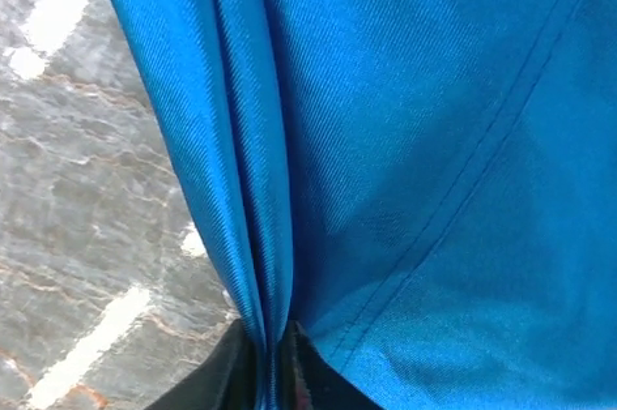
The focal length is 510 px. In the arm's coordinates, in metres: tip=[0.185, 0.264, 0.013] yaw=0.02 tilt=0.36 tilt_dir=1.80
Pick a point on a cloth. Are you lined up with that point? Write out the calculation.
Cloth: at (429, 141)
Spot straight below the gripper: (265, 331)
Error right in the image ≈ 0.039 m
Error up in the image ≈ 0.056 m
Image right, in the arm's axes = (cos(yaw), sin(yaw)) = (cos(0.02), sin(0.02)) = (1.000, 0.020)
Image up, in the arm's axes = (-sin(yaw), cos(yaw)) = (-0.020, 1.000)
Move = error right × image right + error up × image up = 0.039 × (1.000, 0.020) + 0.056 × (-0.020, 1.000) = (0.038, 0.057) m
New position = tip + move = (0.185, 0.264) + (0.038, 0.057) = (0.223, 0.321) m
Distance to move = √(0.038² + 0.057²) = 0.069 m
Lined up (within 0.02 m)? 0.069 ≥ 0.02, so no
